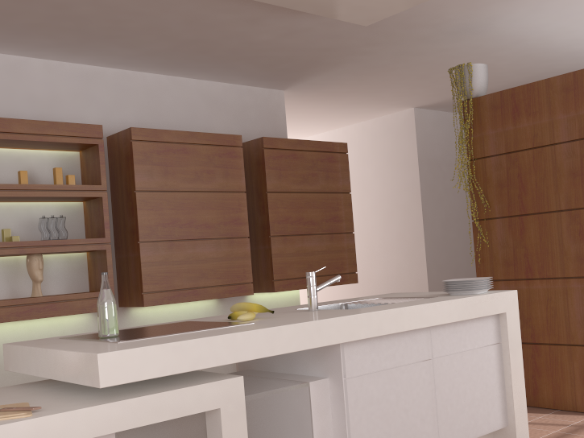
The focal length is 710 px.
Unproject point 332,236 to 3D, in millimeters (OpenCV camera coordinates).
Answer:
(334, 144, 5895)

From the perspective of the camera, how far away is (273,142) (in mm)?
5596

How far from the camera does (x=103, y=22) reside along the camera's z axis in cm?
428

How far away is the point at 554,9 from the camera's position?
14.9 ft

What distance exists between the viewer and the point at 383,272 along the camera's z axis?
7.64m

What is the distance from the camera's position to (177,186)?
5015 millimetres

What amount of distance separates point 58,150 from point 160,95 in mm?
954

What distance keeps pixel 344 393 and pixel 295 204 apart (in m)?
3.05

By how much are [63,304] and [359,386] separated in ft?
7.73

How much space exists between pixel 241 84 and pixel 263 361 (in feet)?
10.7

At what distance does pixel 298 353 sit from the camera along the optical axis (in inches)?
116

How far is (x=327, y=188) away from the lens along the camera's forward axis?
5913 millimetres

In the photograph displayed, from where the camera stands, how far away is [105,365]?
2.08 meters

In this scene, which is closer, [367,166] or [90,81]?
[90,81]

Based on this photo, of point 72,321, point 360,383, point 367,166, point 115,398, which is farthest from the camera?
point 367,166

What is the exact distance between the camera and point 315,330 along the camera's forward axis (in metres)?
2.60

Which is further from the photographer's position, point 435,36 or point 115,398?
point 435,36

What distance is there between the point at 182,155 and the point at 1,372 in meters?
1.83

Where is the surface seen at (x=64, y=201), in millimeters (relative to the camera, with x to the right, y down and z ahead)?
(-1499, -112, 4810)

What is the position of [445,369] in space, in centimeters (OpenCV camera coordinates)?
(67, 66, 310)

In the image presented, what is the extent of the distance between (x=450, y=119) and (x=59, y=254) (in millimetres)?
4538

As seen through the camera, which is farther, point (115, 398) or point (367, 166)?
point (367, 166)

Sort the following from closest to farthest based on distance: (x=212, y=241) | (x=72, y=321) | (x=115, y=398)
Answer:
1. (x=115, y=398)
2. (x=72, y=321)
3. (x=212, y=241)
